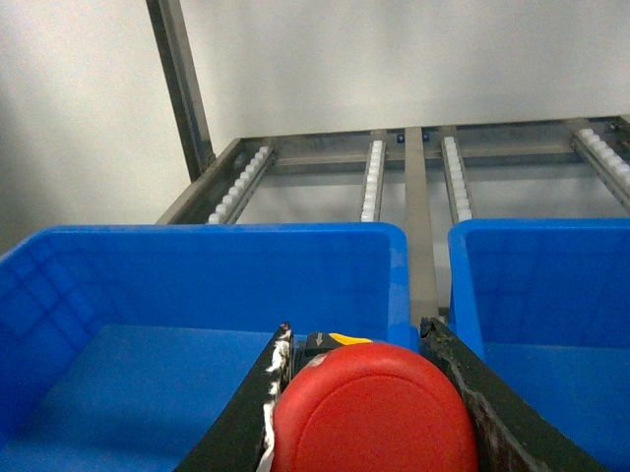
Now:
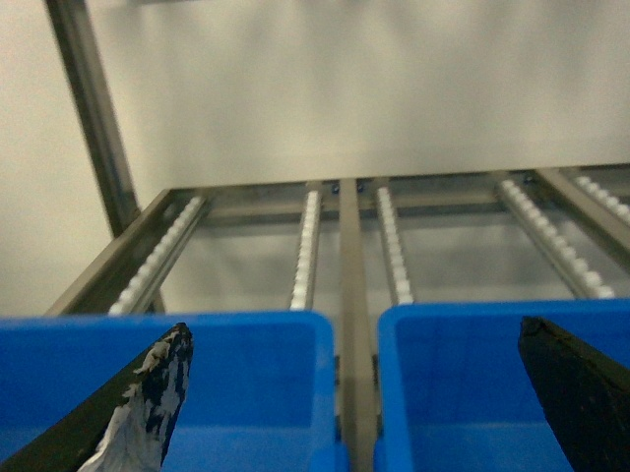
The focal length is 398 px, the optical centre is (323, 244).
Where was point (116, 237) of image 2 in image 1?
[194, 180]
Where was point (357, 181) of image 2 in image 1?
[423, 130]
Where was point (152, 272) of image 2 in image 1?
[227, 211]
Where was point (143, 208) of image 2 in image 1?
[217, 155]
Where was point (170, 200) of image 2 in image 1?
[241, 148]
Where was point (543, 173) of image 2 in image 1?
[628, 120]
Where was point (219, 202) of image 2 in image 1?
[285, 151]
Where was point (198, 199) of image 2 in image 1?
[266, 147]
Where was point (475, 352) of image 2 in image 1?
[544, 269]
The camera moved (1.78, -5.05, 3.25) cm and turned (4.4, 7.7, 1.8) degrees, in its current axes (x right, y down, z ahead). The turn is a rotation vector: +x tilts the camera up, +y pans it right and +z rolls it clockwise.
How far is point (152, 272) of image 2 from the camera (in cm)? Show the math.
Same point in image 1: (227, 211)
Lens distortion: small
Corrected for the turn = (227, 211) rotated by (-4.4, -7.7, -1.8) degrees = (168, 245)
Disparity in y = 245 − 272 = -27 px
Pixels from centre = 245 − 244 = 1 px
Depth = (focal length × move down − pixels from centre × move ahead) ÷ disparity = (398 × (-5.05) − 1 × 3.25) ÷ (-27) = (-2009.9 − 3.25) ÷ (-27) = -2013.15 ÷ (-27) = 74.6 cm
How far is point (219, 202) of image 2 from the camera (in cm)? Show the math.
Same point in image 1: (285, 151)
Lens distortion: small
Corrected for the turn = (285, 151) rotated by (-4.4, -7.7, -1.8) degrees = (228, 183)
Disparity in y = 183 − 202 = -19 px
Pixels from centre = 183 − 244 = -61 px
Depth = (focal length × move down − pixels from centre × move ahead) ÷ disparity = (398 × (-5.05) − (-61) × 3.25) ÷ (-19) = (-2009.9 − (-198.25)) ÷ (-19) = -1811.65 ÷ (-19) = 95.4 cm
